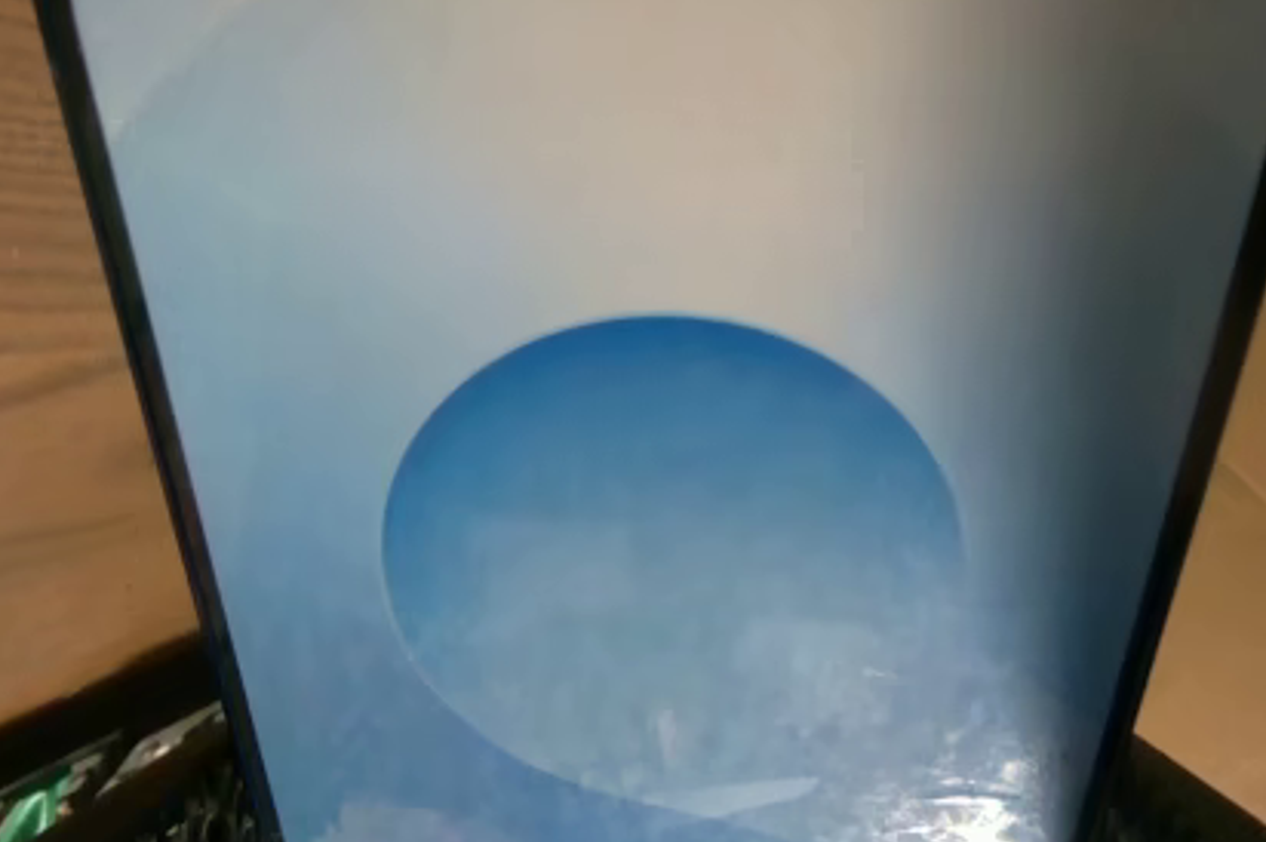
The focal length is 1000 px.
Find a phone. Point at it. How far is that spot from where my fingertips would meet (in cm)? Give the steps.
Where the fingertips would meet: at (673, 781), depth ≈ 9.5 cm
Phone: at (686, 210), depth ≈ 6.3 cm
Ahead = object depth − fingertip depth = 6.3 − 9.5 = -3.2 cm
Right of the fingertips ≈ 0.1 cm
Down from the fingertips ≈ -4.7 cm
Distance = √(ahead² + right² + down²) = √((-3.2)² + 0.1² + (-4.7)²) = 5.7 cm
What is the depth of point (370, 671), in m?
0.08
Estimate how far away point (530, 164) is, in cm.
6.2
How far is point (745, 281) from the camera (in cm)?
6.5
